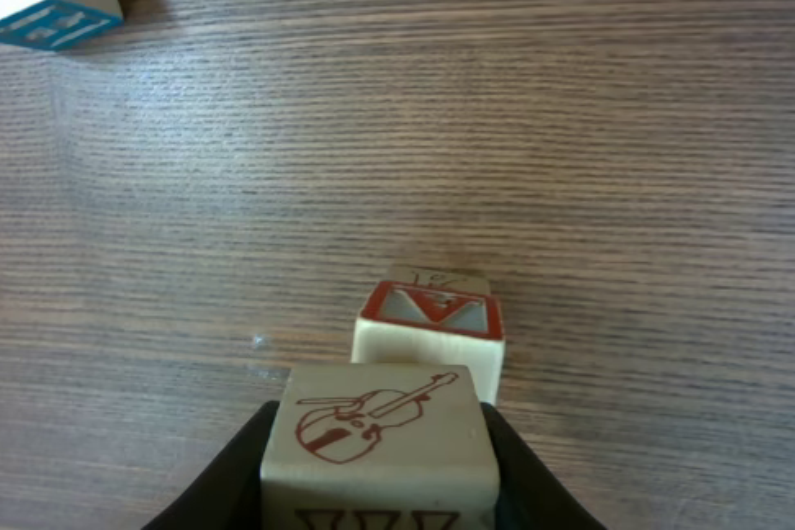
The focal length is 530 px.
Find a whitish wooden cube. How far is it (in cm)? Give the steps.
Position in the image: (380, 455)
Opposite edges: (267, 447), (491, 447)
Apparent span = 491 - 267 = 224 px
Actual span ~ 3.2 cm
Depth = focal length * actual span / apparent span = 530 * 3.2 / 224 = 7.6 cm
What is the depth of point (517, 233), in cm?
15.7
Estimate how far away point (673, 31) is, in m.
0.140
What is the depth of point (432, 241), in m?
0.162
